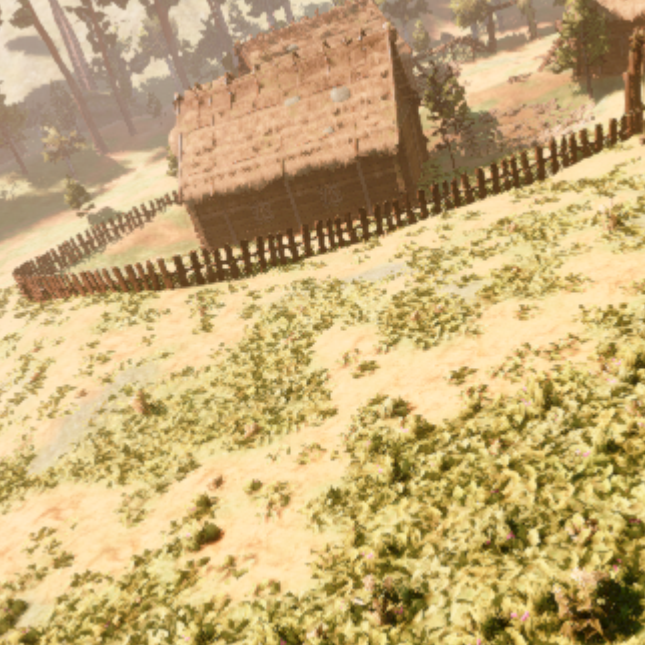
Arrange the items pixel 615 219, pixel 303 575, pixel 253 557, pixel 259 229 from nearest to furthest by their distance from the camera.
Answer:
pixel 303 575
pixel 253 557
pixel 615 219
pixel 259 229

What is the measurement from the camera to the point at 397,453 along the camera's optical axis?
41.9 feet

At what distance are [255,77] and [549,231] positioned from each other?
21.7 m

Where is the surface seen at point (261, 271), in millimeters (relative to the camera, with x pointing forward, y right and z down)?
(25241, -2353, -1805)

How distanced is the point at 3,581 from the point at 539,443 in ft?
37.3

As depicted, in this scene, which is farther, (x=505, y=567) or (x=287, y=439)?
(x=287, y=439)

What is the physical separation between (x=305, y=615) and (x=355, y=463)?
13.8 feet

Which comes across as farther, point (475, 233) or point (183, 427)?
point (475, 233)

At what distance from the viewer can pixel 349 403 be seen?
15.8m

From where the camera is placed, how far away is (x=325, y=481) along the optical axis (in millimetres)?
13015

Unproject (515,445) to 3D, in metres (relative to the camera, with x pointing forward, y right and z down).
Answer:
(11.37, 3.50, 2.28)

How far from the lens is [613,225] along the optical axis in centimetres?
1880

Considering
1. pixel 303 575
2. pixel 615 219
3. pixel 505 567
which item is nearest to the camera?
pixel 505 567

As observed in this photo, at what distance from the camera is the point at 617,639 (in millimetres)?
6515

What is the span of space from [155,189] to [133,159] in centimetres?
1574

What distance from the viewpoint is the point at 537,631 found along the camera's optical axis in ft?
23.2

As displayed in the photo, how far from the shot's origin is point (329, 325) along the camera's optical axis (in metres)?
20.0

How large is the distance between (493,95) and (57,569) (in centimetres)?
4420

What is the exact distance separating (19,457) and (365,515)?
1172 cm

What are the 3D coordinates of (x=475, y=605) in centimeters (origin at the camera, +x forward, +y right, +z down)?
(795, 200, 372)

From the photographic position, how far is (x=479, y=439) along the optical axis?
12.0 metres

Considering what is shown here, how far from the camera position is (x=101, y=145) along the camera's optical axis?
69123 mm

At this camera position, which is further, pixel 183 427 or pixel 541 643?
pixel 183 427
